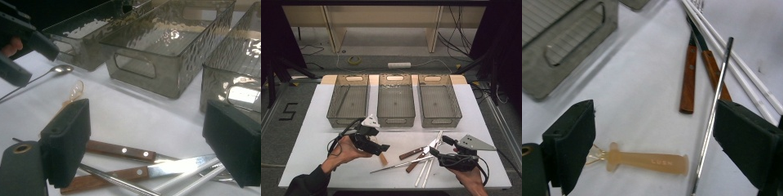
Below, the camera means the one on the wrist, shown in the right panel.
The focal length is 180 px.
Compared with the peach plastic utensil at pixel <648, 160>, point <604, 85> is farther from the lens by thirty-six millimetres.
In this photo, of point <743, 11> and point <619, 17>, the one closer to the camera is point <619, 17>.
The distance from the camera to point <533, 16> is two hundred twenty-nine millimetres.
